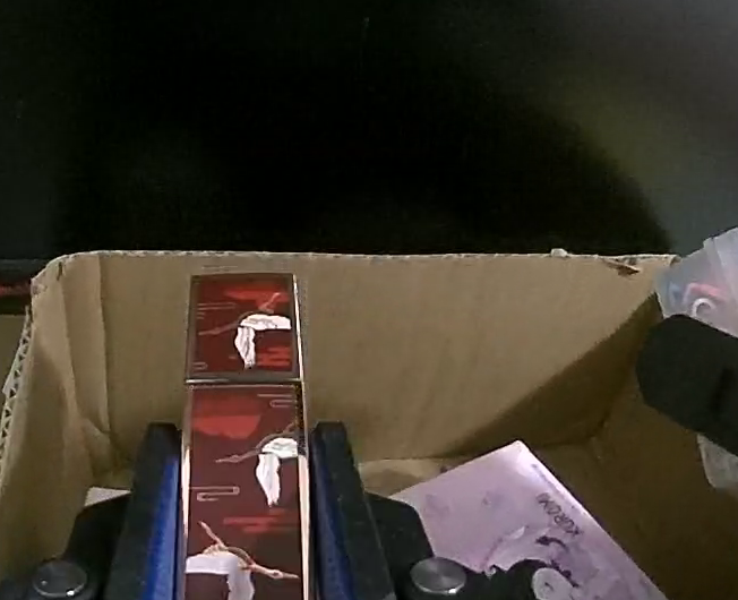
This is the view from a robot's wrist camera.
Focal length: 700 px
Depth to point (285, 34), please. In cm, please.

Estimated at 17.0 cm.

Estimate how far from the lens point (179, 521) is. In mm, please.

It's about 100 mm away.

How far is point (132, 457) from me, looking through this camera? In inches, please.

9.7 in or so.

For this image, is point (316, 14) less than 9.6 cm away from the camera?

No

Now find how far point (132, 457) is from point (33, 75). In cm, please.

Just about 14.9 cm.

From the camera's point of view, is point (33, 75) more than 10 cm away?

Yes

